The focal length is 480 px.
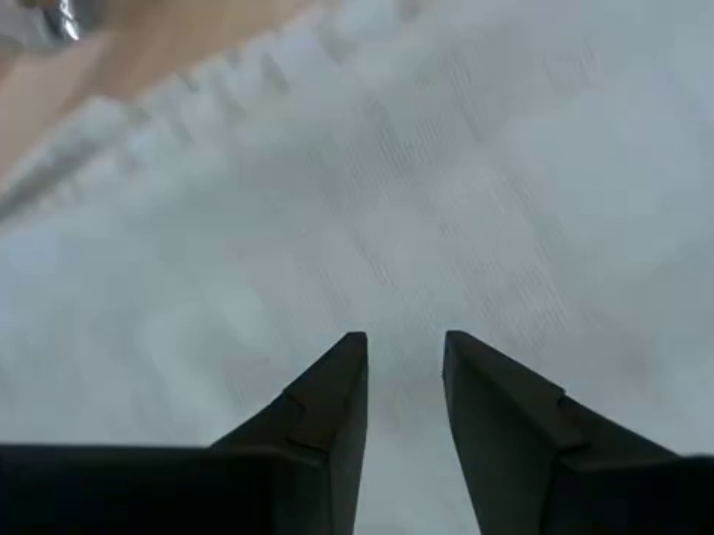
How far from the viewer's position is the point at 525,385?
0.252 ft

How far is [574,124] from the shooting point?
16.2cm

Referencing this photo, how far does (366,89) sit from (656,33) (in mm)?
99

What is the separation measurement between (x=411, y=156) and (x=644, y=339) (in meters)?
0.097

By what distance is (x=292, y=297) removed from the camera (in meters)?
0.169

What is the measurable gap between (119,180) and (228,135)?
0.045 metres

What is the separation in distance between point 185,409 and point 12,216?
0.102 metres

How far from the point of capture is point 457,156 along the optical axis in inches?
6.45

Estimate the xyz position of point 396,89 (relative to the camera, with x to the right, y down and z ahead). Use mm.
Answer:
(14, -62, 170)

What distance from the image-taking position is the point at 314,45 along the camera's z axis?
0.175 metres

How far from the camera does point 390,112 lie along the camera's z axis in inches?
6.66

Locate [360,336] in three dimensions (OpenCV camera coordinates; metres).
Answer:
(0.001, 0.015, 0.102)

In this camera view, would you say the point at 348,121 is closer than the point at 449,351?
No

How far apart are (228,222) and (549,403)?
13.2 cm

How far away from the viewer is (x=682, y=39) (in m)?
0.162

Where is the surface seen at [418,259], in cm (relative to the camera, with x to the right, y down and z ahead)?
(2.1, -0.3, 16.4)

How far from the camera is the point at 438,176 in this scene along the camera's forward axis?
164mm

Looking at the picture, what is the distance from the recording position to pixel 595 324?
0.158 metres

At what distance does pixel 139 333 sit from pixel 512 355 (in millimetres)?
132

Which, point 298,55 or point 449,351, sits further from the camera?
point 298,55
